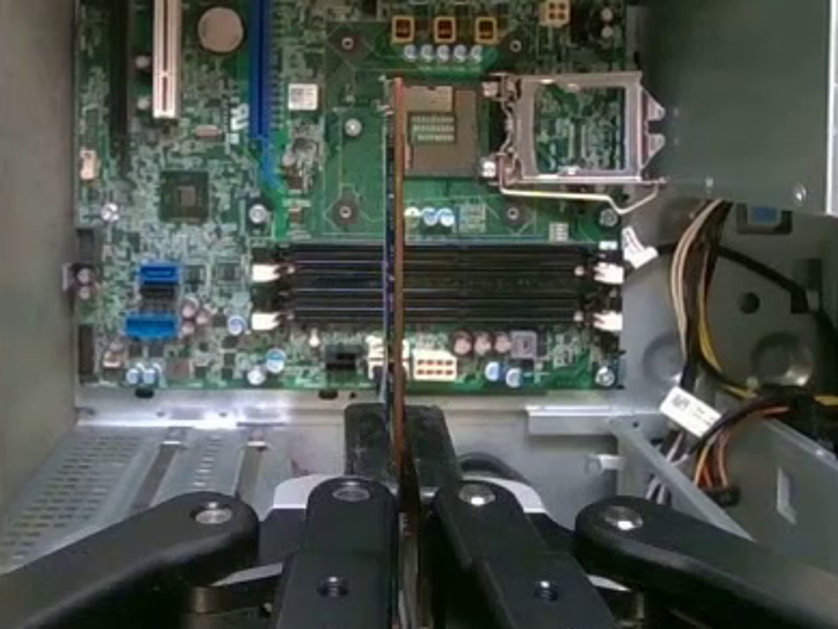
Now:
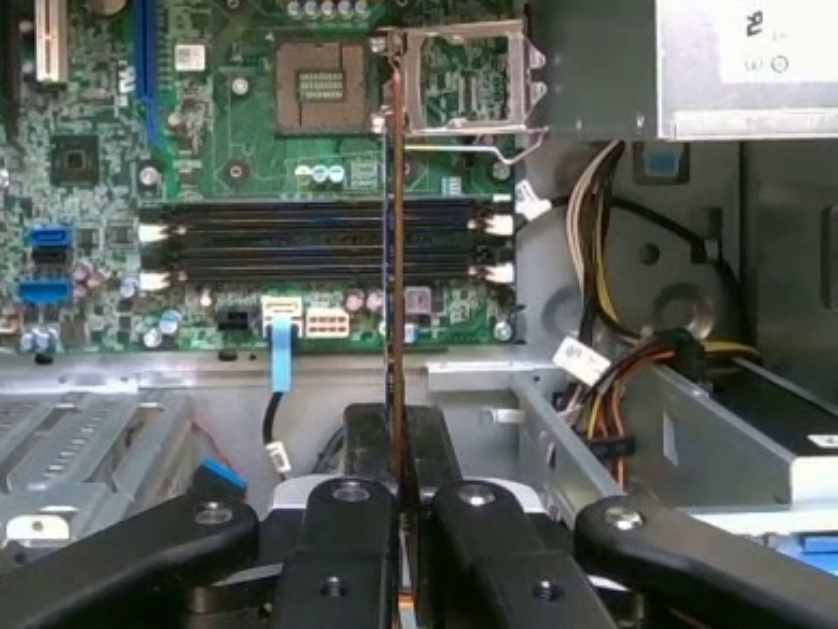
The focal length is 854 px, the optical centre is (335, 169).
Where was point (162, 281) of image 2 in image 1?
[273, 320]
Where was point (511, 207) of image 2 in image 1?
[620, 255]
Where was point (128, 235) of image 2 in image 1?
[235, 273]
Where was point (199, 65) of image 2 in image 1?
[311, 105]
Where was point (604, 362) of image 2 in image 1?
[712, 414]
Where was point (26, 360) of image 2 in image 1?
[127, 393]
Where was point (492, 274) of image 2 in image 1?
[600, 321]
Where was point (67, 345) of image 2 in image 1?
[171, 381]
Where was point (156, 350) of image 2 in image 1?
[259, 387]
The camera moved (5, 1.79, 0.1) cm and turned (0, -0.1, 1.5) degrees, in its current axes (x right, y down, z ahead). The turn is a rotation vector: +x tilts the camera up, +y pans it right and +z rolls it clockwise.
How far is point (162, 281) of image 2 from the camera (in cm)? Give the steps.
Same point in image 1: (273, 320)
Lens distortion: small
Without the rotation = (273, 320) rotated by (0, 0.1, -1.5) degrees = (278, 322)
Shift in x = 278 - 162 = 116 px
Pixels from centre = 278 - 335 = -57 px
Depth = (focal length × move right - pixels from centre × move ahead) / shift = (854 × 5 - (-57) × 0.1) / 116 = (4270 - (-5.7)) / 116 = 4275.7 / 116 = 36.9 cm
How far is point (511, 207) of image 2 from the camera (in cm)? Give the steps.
Same point in image 1: (620, 255)
Lens distortion: small
Without the rotation = (620, 255) rotated by (0, 0.1, -1.5) degrees = (624, 248)
Shift in x = 624 - 511 = 113 px
Pixels from centre = 624 - 335 = 289 px
Depth = (focal length × move right - pixels from centre × move ahead) / shift = (854 × 5 - 289 × 0.1) / 113 = (4270 - 28.9) / 113 = 4241.1 / 113 = 37.5 cm
